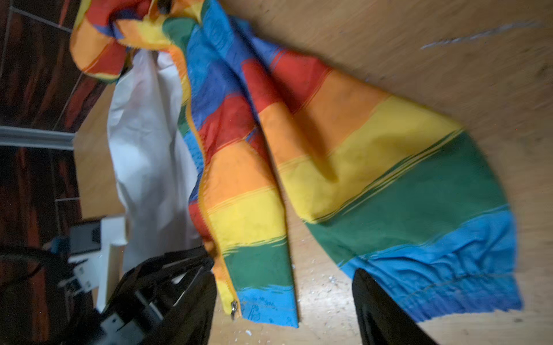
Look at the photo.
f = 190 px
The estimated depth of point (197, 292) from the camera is 3.0 inches.
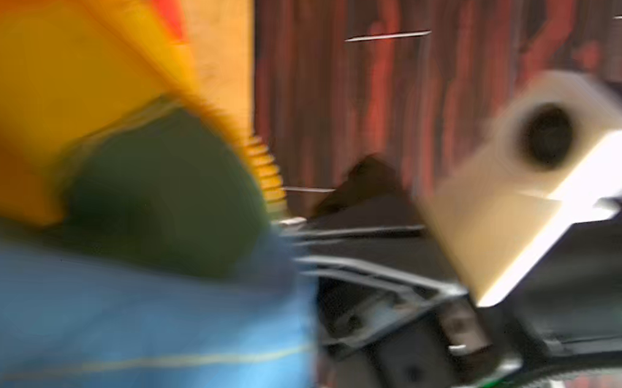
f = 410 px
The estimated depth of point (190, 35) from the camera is 18.2 inches.
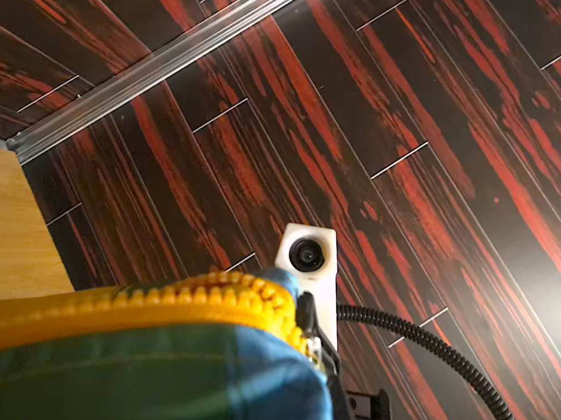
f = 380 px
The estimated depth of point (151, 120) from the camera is 26.6 inches.
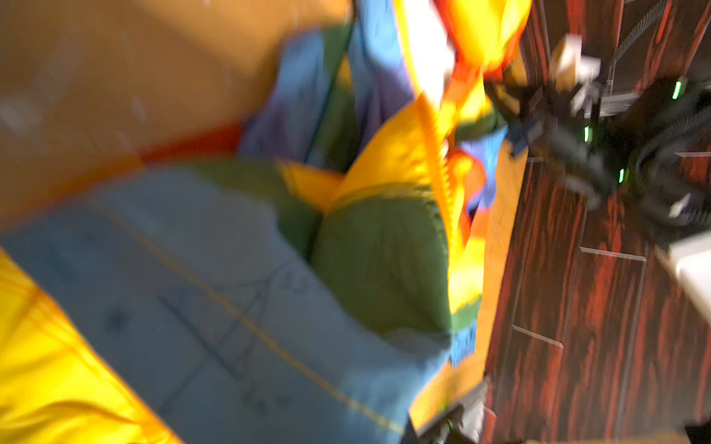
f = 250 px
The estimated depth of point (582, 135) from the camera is 11.5 inches.
